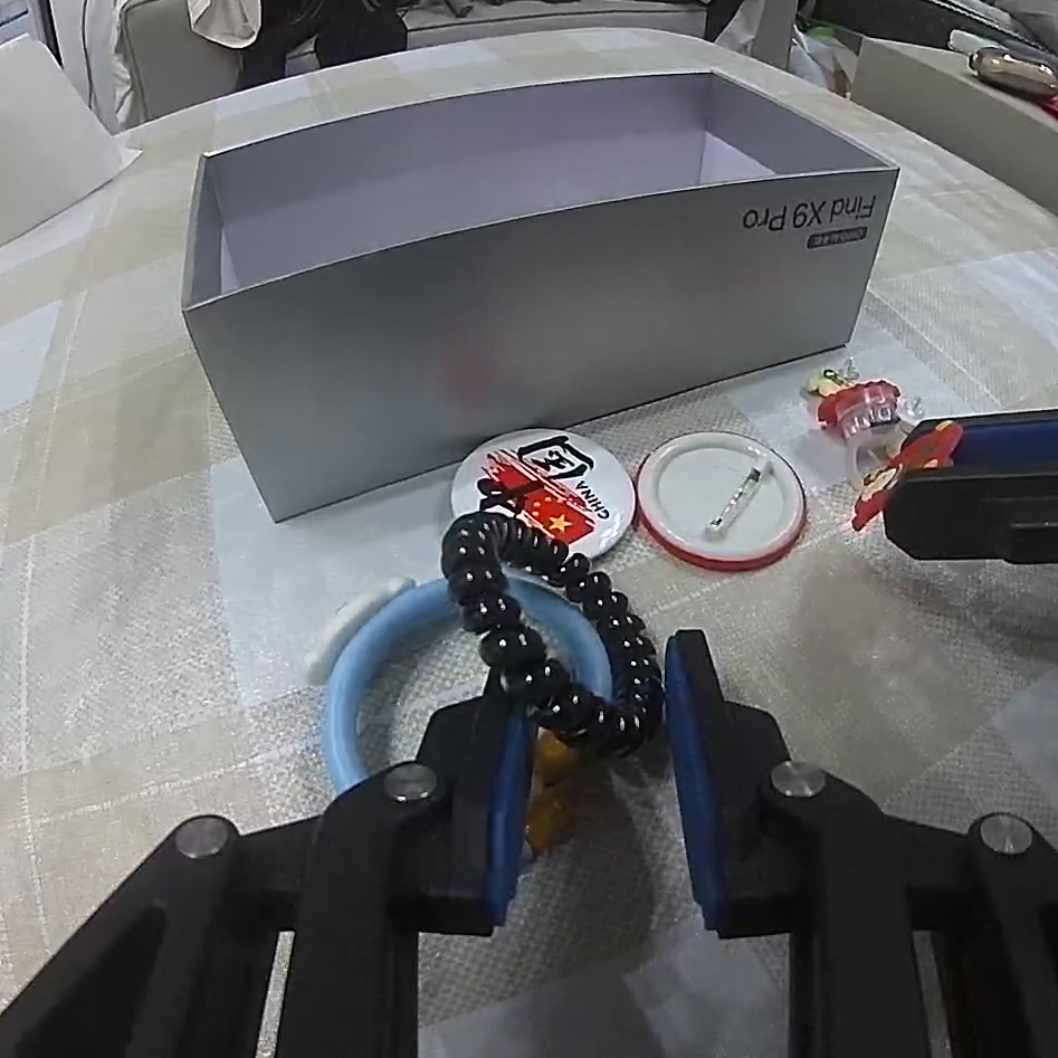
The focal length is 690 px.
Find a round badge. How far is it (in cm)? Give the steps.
Position in the image: (555, 480)
Endpoints: (467, 459), (634, 512)
Size in the image = √((634 - 467)² + (512 - 459)²) = 175 px
Physical size ≈ 4.2 cm
Depth = focal length × physical size / size in the image = 690 × 4.2 / 175 = 16.6 cm
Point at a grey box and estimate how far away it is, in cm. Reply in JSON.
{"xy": [407, 284], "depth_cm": 12.9}
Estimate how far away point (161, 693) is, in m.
0.12
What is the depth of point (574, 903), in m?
0.10
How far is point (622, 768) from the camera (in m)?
0.12
